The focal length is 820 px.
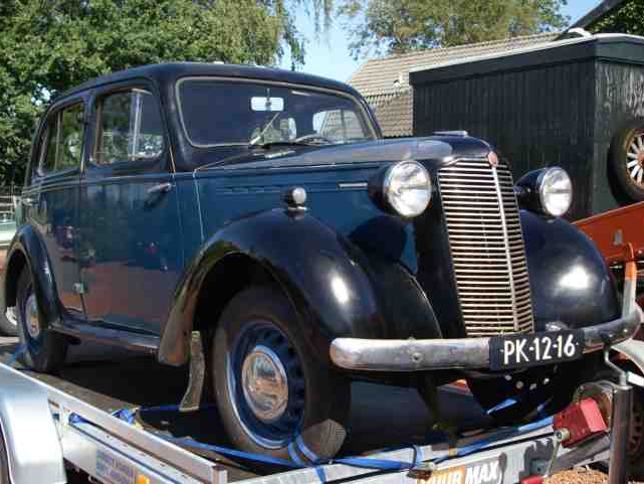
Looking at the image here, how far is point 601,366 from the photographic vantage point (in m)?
3.74

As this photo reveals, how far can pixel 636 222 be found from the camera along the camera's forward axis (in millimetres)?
5657

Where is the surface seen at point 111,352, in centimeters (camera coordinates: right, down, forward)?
(-146, 77, 567)

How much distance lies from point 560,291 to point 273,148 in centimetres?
156

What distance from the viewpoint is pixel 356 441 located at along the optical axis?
3.43 m

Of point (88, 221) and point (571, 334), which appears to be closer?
point (571, 334)

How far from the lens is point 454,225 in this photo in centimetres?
313

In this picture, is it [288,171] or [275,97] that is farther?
[275,97]

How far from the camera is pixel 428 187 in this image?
121 inches

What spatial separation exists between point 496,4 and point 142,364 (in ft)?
133

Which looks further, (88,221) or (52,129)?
(52,129)

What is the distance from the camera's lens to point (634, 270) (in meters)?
4.02

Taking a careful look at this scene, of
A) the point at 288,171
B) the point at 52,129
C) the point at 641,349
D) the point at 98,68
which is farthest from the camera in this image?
the point at 98,68

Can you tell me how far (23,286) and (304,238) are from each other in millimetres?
3247

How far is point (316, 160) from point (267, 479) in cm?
140

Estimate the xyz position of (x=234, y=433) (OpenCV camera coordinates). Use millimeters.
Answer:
(-348, 759, 3263)

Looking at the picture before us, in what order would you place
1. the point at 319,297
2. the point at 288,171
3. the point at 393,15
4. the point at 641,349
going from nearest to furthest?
the point at 319,297 → the point at 288,171 → the point at 641,349 → the point at 393,15

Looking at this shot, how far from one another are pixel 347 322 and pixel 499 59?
6.46m

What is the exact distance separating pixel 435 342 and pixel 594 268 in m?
1.17

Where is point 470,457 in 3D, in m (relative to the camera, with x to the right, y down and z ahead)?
(0.53, 0.77, 2.95)

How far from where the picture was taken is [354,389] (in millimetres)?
4272

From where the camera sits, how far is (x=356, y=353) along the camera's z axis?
2.75 metres

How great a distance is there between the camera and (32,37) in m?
22.8
